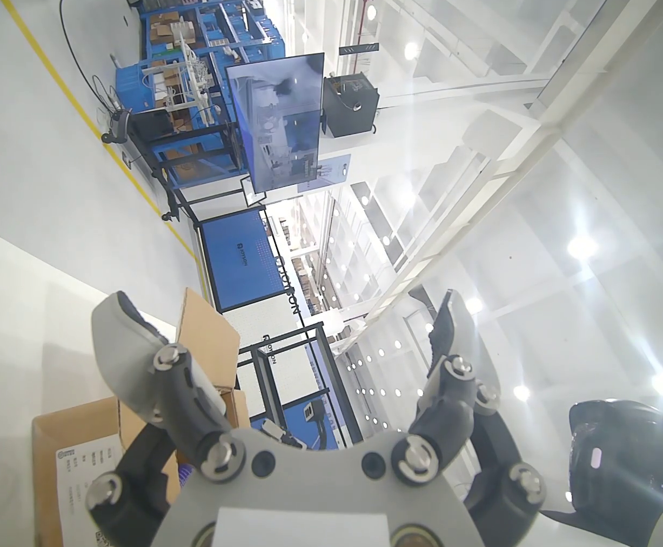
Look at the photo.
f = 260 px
Along the camera's viewing axis, the surface at (347, 98) is 10 ft out.
The straight-line distance between the label @ (82, 451) and the surface at (347, 98) is 11 ft.
Of the surface at (354, 79) and the label @ (82, 451), the lower depth value goes to the label @ (82, 451).
Out of the surface at (82, 79) and the surface at (551, 318), the one further from the camera is the surface at (551, 318).
